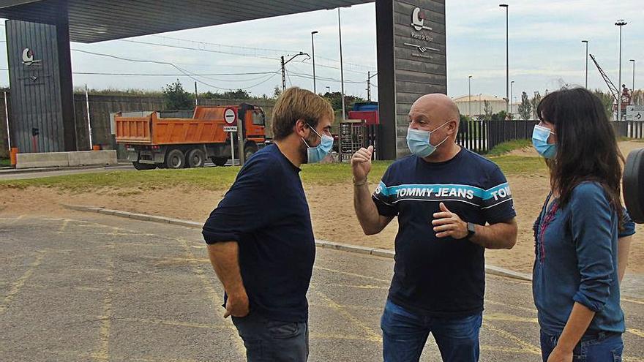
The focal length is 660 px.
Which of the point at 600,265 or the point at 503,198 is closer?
the point at 600,265

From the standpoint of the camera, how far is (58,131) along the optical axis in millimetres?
29203

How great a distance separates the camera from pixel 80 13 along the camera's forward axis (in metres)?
26.1

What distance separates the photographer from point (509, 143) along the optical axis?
35094 mm

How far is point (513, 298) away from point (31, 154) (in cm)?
2459

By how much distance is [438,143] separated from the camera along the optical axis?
10.2ft

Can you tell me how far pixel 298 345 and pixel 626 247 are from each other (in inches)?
55.8

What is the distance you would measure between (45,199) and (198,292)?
30.5 ft

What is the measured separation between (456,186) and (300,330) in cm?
95

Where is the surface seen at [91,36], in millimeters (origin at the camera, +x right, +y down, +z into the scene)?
(-11063, -6943, 31734)

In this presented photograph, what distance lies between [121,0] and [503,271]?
787 inches

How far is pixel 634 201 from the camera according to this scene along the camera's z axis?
221 centimetres

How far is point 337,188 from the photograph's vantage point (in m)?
15.9

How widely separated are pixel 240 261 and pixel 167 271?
5461mm

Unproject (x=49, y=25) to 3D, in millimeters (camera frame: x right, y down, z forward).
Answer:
(-11756, -6691, 28562)

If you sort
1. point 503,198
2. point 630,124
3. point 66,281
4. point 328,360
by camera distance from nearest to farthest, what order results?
point 503,198
point 328,360
point 66,281
point 630,124

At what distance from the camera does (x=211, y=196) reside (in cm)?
1487

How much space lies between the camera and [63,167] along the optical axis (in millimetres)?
27125

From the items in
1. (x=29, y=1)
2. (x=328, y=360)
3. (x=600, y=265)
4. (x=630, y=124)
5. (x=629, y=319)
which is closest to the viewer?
(x=600, y=265)

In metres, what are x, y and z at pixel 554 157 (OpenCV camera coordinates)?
(0.95, -0.10, 2.72)

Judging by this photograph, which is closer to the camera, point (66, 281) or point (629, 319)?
point (629, 319)

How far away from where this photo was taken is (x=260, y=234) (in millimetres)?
2736

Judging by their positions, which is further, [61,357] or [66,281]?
[66,281]
